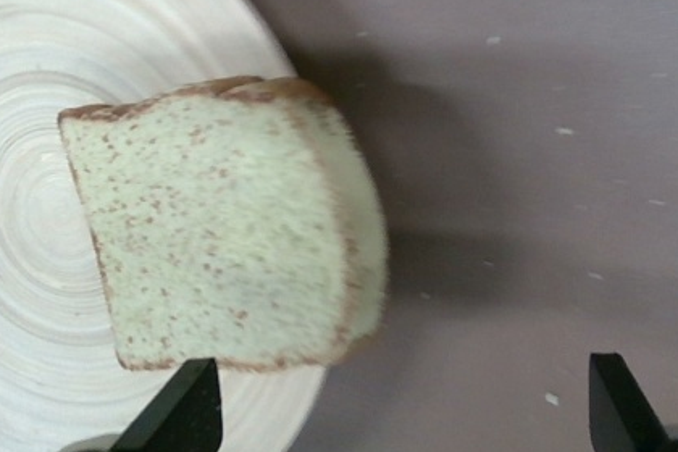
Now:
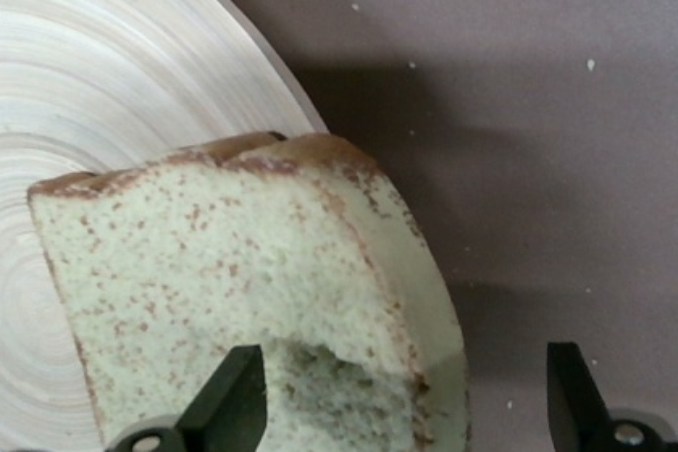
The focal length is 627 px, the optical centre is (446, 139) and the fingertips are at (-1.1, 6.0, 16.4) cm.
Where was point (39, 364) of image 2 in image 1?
[55, 258]
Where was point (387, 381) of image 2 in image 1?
[329, 247]
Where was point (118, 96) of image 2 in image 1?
[134, 45]
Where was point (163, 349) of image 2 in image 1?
[164, 236]
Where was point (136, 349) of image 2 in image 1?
[142, 237]
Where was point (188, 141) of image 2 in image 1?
[190, 81]
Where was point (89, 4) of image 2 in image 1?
out of view
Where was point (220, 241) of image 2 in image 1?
[214, 152]
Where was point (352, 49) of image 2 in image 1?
[318, 18]
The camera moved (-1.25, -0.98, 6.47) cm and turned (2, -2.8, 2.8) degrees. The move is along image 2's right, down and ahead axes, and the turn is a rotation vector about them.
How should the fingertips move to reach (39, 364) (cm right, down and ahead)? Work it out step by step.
Same point in image 1: (55, 258)
Lens distortion: small
Without the rotation = (55, 258) rotated by (-2, 2.8, -2.8) degrees = (100, 295)
Shift in y = 295 - 364 = -69 px
Pixels from centre = 295 - 139 = 156 px
Depth = (focal length · move down - pixels from centre · move ahead) / shift = (627 · (-0.98) - 156 · 6.47) / (-69) = (-614.46 - 1009.32) / (-69) = -1623.78 / (-69) = 23.5 cm
Right of the camera ≈ -15.4 cm
Down from the camera ≈ 8.5 cm
From the fingertips = (right, down, depth) - fingertips = (-15.4, 8.5, 23.5) - (-1.1, 6.0, 16.4) = (-14.3, 2.5, 7.1) cm
Between the fingers? no
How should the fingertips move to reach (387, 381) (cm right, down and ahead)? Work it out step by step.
Same point in image 1: (329, 247)
Lens distortion: small
Without the rotation = (329, 247) rotated by (-2, 2.8, -2.8) degrees = (366, 274)
Shift in y = 274 - 381 = -107 px
Pixels from centre = 274 - 139 = 135 px
Depth = (focal length · move down - pixels from centre · move ahead) / shift = (627 · (-0.98) - 135 · 6.47) / (-107) = (-614.46 - 873.45) / (-107) = -1487.91 / (-107) = 13.9 cm
Right of the camera = (x - centre x) · depth / focal length = (387 - 446) · 13.9 / 627 = -1.3 cm
Down from the camera = (y - centre y) · depth / focal length = (381 - 139) · 13.9 / 627 = 5.4 cm
From the fingertips = (right, down, depth) - fingertips = (-1.3, 5.4, 13.9) - (-1.1, 6.0, 16.4) = (-0.2, -0.6, -2.5) cm
Between the fingers? yes
